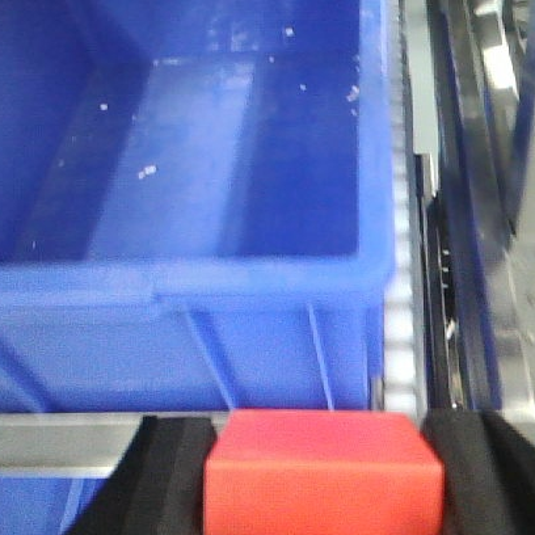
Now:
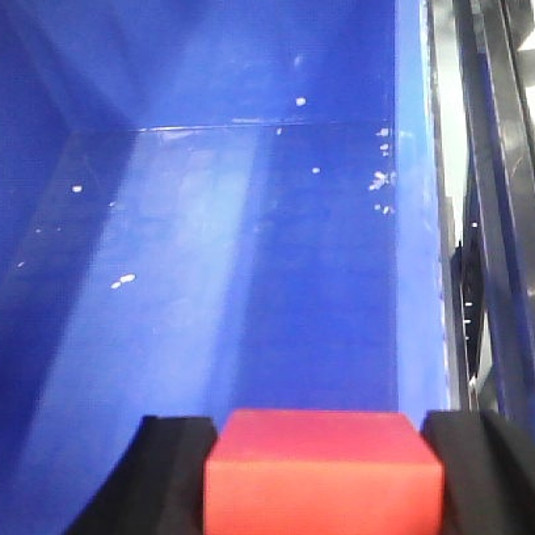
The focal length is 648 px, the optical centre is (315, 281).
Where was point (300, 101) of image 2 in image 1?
[289, 32]
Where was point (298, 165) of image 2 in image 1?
[288, 84]
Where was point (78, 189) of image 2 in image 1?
[104, 107]
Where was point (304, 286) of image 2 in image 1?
[295, 170]
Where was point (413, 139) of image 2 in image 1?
[372, 17]
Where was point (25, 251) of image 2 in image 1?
[63, 153]
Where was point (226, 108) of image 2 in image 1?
[226, 39]
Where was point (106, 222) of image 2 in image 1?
[130, 130]
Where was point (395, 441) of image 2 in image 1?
on the gripper
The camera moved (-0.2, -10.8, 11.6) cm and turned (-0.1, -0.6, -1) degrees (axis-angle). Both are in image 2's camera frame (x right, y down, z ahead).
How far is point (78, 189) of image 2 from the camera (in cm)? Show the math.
Same point in image 1: (104, 107)
Lens distortion: small
With the camera's turn undone = (104, 107) rotated by (0.1, 0.6, 1) degrees = (114, 103)
Disparity in y = 103 − 189 = -86 px
Pixels from centre = 103 − 281 = -178 px
Depth = (focal length × move down − pixels from centre × move ahead) ÷ disparity = (648 × (-10.8) − (-178) × 11.6) ÷ (-86) = (-6998.4 − (-2064.8)) ÷ (-86) = -4933.6 ÷ (-86) = 57.4 cm
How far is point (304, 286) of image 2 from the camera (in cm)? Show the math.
Same point in image 1: (295, 170)
Lens distortion: small
With the camera's turn undone = (295, 170) rotated by (0.1, 0.6, 1) degrees = (304, 169)
Disparity in y = 169 − 286 = -117 px
Pixels from centre = 169 − 281 = -112 px
Depth = (focal length × move down − pixels from centre × move ahead) ÷ disparity = (648 × (-10.8) − (-112) × 11.6) ÷ (-117) = (-6998.4 − (-1299.2)) ÷ (-117) = -5699.2 ÷ (-117) = 48.7 cm
